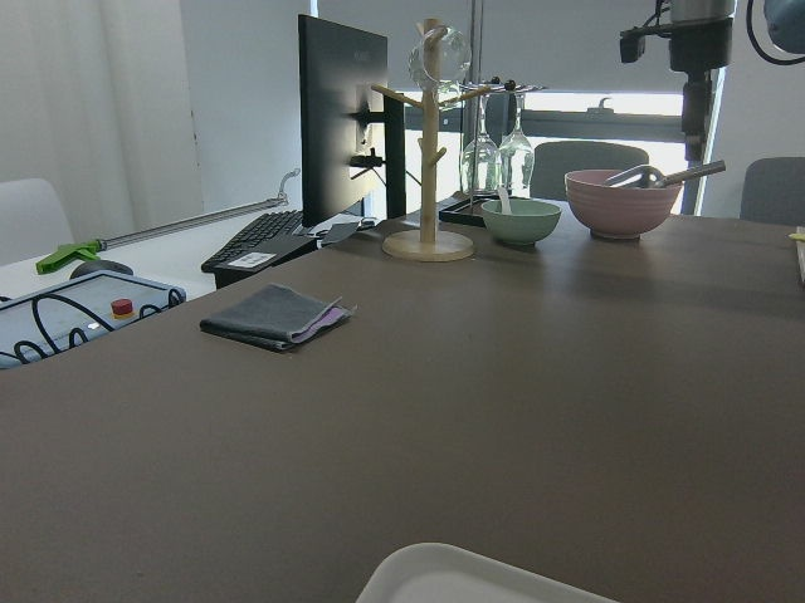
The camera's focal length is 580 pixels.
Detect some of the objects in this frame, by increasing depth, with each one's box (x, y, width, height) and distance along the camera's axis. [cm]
- gray folded cloth: [200, 284, 152, 66]; 63.9 cm
- wooden mug tree: [372, 19, 119, 242]; 92.1 cm
- green bowl: [482, 197, 79, 48]; 93.1 cm
- pink bowl: [565, 170, 117, 69]; 96.8 cm
- metal ladle: [604, 160, 122, 28]; 101.7 cm
- black computer monitor: [298, 15, 107, 212]; 103.3 cm
- green plastic clamp: [35, 240, 71, 34]; 113.8 cm
- black keyboard: [201, 210, 101, 63]; 134.7 cm

